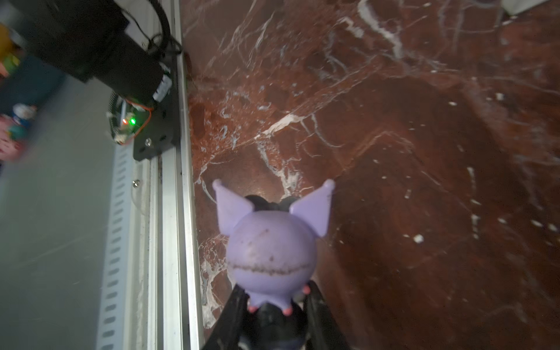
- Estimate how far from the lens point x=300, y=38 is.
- It's about 236 mm away.
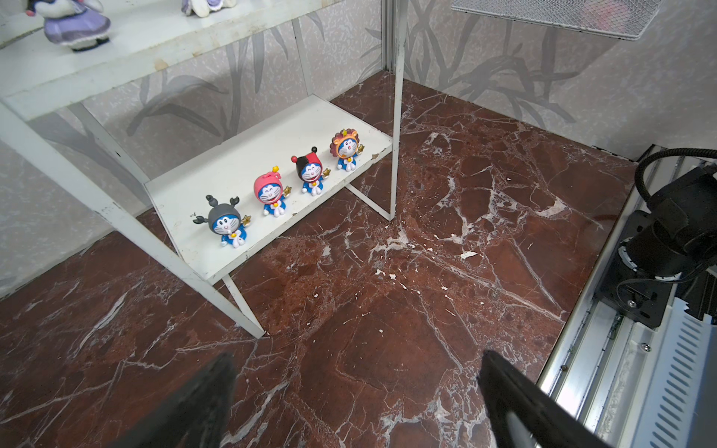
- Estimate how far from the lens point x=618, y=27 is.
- It's about 414 mm away.
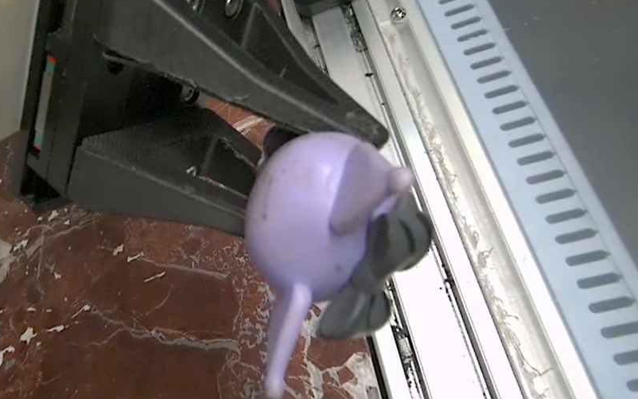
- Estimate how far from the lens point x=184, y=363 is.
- It's about 324 mm away.
